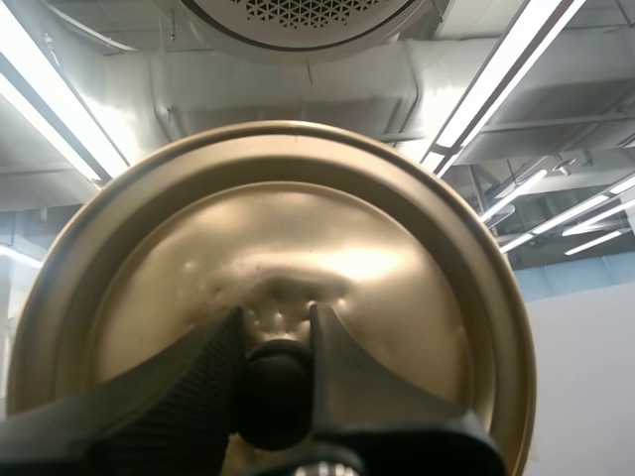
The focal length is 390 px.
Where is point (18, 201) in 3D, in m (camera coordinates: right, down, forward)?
(-1.867, -0.214, 2.329)

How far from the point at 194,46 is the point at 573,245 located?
5.687m

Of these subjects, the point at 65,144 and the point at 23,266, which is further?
the point at 23,266

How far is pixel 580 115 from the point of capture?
2590mm

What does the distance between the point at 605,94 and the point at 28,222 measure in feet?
13.784

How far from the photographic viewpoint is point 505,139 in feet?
8.723

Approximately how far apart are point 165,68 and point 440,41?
1467 mm

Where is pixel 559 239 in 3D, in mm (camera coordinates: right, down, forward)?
(3436, 39, 5608)

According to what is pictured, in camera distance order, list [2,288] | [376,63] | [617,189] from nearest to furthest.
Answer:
[376,63]
[2,288]
[617,189]

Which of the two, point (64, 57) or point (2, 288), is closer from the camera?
point (64, 57)

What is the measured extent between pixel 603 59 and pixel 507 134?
64.4cm

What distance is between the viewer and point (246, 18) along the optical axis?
3.986 feet

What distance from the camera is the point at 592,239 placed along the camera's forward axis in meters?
5.485

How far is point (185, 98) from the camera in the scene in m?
1.840

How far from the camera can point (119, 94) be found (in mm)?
1776

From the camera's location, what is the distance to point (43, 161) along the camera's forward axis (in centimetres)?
203.1

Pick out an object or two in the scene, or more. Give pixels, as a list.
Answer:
- round gold lid (397, 279)

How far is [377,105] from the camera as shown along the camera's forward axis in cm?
207.2
